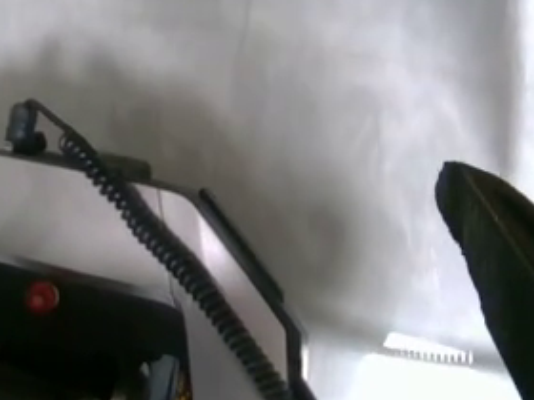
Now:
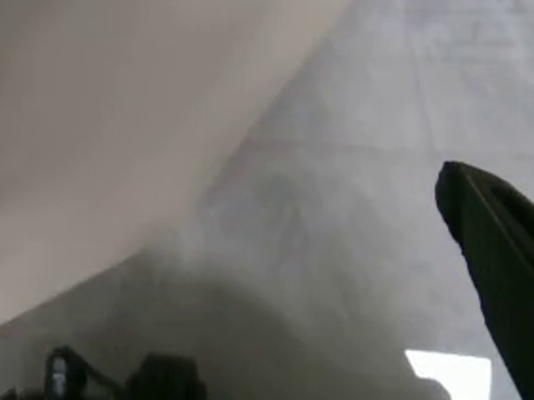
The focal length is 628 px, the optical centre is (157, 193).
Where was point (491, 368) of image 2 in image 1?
hidden
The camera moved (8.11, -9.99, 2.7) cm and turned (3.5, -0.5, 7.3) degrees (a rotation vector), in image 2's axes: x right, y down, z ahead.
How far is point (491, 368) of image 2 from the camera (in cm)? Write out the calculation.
Match in image 1: hidden, so can't triangulate
Depth by eye ≈ 67.1 cm
